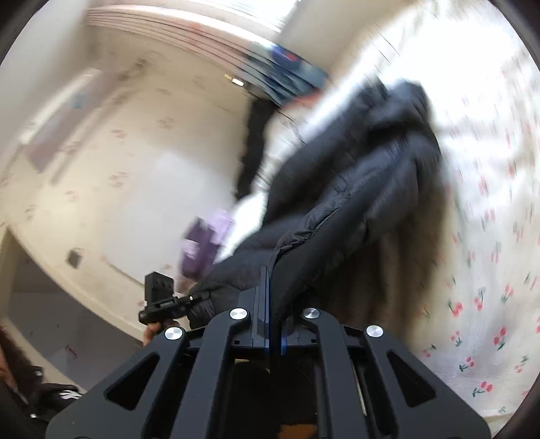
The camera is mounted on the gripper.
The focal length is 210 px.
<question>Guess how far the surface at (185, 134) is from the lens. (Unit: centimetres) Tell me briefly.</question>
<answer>From the viewpoint of this photo, the surface at (185, 134) is 128.3 cm away.</answer>
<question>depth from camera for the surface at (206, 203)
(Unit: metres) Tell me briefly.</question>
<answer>Along the camera's viewing axis, the surface at (206, 203) is 1.217 m out.</answer>
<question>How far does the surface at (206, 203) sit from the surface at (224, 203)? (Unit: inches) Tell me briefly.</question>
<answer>Taking depth into account, the surface at (224, 203) and the surface at (206, 203) are 4.5 in apart.</answer>
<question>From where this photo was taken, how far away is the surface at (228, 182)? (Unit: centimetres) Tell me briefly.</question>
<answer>Relative to the camera, the surface at (228, 182) sits at a depth of 130.4 cm.</answer>
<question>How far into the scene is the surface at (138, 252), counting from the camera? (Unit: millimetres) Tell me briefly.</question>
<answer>The distance from the camera to the surface at (138, 252) is 983 mm.</answer>
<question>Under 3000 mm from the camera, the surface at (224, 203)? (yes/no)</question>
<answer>yes</answer>
